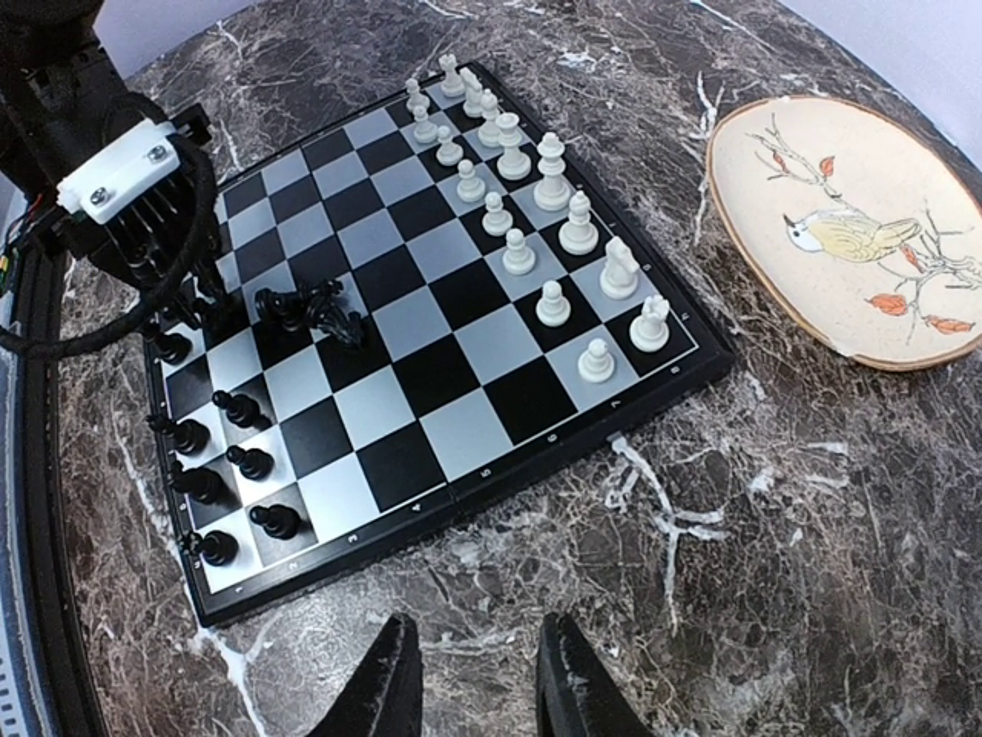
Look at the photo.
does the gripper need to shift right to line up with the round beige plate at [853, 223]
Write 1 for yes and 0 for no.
1
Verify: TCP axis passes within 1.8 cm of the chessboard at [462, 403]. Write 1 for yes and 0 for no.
0
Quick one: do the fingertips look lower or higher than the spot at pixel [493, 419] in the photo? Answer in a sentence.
The fingertips are lower in the photo.
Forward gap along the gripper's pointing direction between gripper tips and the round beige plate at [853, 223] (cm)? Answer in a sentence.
The round beige plate at [853, 223] is 19.5 cm ahead.
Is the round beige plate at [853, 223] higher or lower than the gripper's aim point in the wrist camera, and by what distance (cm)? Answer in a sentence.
You need 5.9 cm up.
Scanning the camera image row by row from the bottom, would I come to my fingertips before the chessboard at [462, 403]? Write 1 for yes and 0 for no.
1.
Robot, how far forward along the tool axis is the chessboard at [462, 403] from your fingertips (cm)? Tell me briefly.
14.3 cm more.
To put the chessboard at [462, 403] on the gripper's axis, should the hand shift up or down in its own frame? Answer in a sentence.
In the gripper's frame, pointing straight at the chessboard at [462, 403] requires the gripper to move down.
